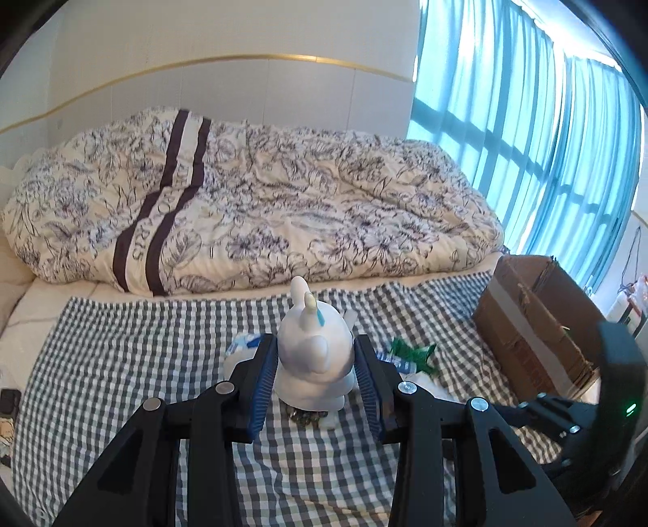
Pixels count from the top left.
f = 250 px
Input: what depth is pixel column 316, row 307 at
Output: That's 0.106 meters.
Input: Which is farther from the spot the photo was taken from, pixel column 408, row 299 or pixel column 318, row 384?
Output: pixel column 408, row 299
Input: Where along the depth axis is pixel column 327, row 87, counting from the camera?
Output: It's about 0.897 meters away.
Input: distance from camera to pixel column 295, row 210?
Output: 0.576 meters from the camera.
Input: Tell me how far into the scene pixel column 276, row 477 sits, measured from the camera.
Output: Depth: 0.212 meters.
